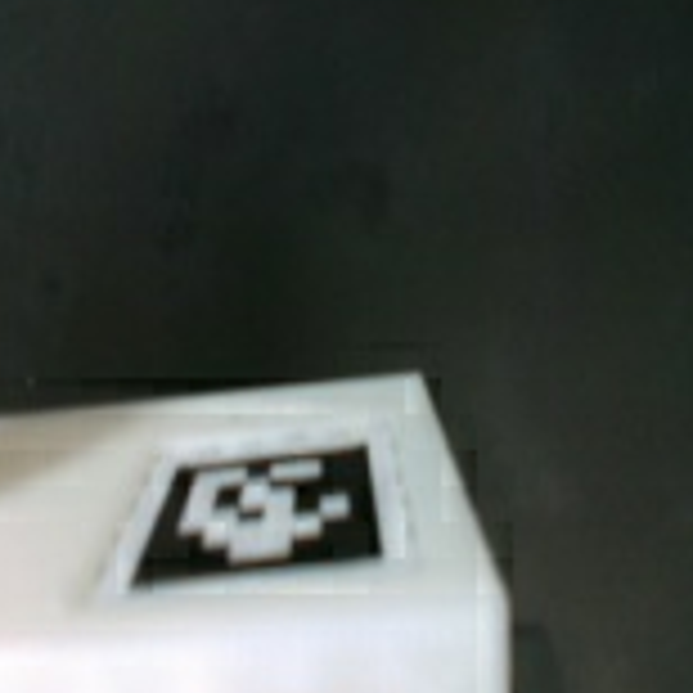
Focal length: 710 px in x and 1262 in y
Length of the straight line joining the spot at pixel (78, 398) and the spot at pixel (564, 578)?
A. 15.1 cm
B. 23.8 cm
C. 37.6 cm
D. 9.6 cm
D
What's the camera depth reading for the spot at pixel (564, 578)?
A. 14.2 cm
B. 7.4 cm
A
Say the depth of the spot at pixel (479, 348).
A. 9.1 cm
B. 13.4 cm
B
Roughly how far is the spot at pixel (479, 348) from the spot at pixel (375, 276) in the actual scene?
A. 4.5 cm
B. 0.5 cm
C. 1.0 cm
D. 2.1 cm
D
